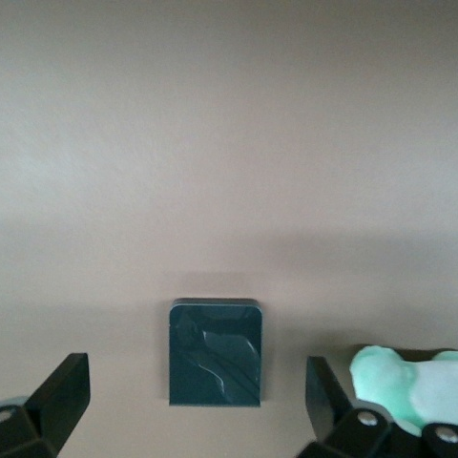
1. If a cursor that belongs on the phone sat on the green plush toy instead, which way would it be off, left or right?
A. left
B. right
B
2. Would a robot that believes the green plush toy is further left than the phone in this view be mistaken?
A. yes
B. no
A
